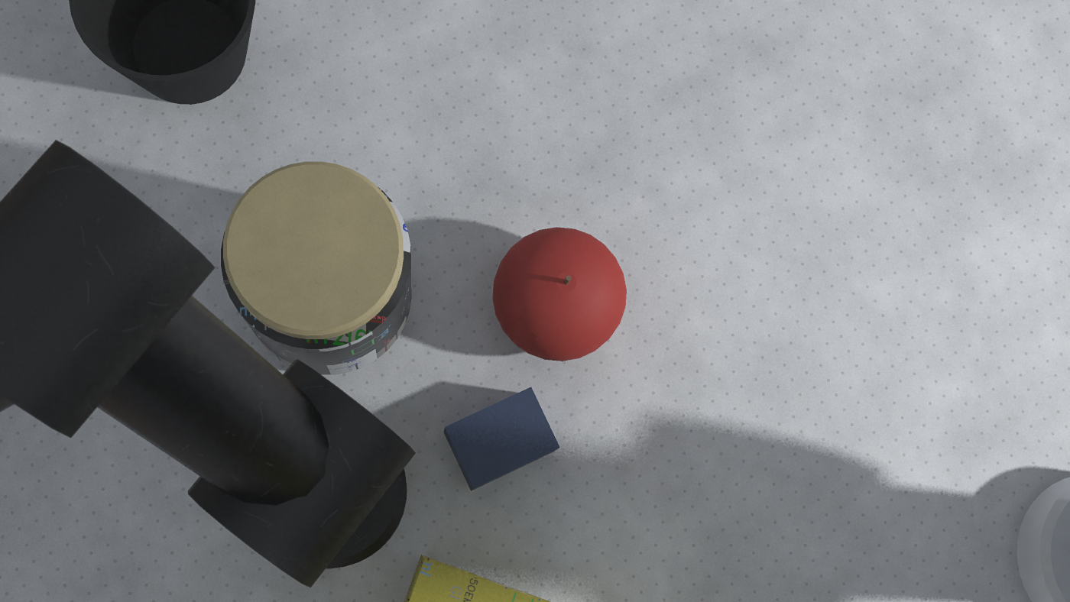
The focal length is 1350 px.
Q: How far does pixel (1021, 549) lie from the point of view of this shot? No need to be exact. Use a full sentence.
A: The image puts pixel (1021, 549) at a depth of 72cm.
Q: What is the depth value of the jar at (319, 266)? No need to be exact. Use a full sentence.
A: The jar at (319, 266) sits 60cm from the camera.
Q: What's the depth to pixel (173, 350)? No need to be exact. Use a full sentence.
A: The z-distance from the camera to pixel (173, 350) is 41cm.
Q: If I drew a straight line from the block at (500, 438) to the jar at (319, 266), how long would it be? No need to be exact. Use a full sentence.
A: Measured point to point, the block at (500, 438) and the jar at (319, 266) are 14cm apart.
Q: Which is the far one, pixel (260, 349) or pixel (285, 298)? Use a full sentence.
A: Of pixel (260, 349) and pixel (285, 298), the more remote from the camera is pixel (260, 349).
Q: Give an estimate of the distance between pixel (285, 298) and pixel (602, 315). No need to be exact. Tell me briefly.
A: Straight-line distance, pixel (285, 298) to pixel (602, 315): 16cm.
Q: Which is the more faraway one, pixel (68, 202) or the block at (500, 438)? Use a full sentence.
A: From the camera's viewpoint, the farther of pixel (68, 202) and the block at (500, 438) is the block at (500, 438).
